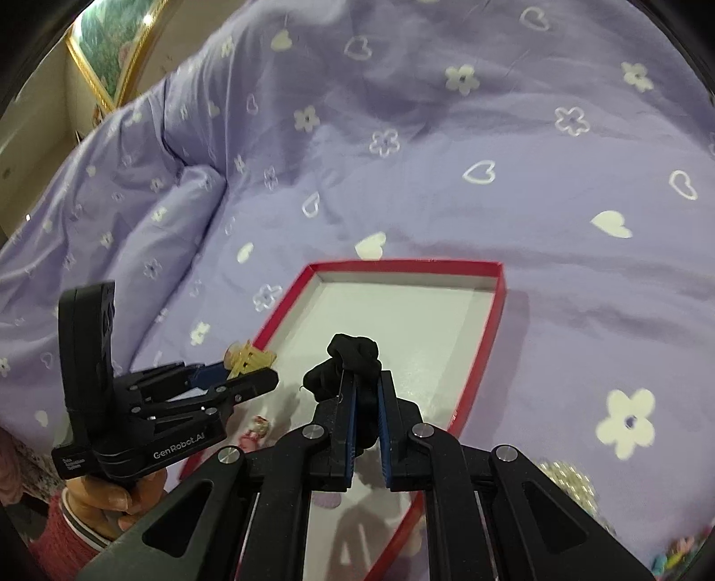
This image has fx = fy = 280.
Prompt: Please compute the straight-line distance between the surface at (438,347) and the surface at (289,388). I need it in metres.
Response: About 0.137 m.

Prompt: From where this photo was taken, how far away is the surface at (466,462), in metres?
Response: About 0.060 m.

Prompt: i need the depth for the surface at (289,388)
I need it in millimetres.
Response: About 236 mm.

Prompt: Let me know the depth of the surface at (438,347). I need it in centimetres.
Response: About 18.7 cm.

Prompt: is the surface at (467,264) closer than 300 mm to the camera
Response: Yep.

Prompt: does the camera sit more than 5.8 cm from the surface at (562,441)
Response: Yep.

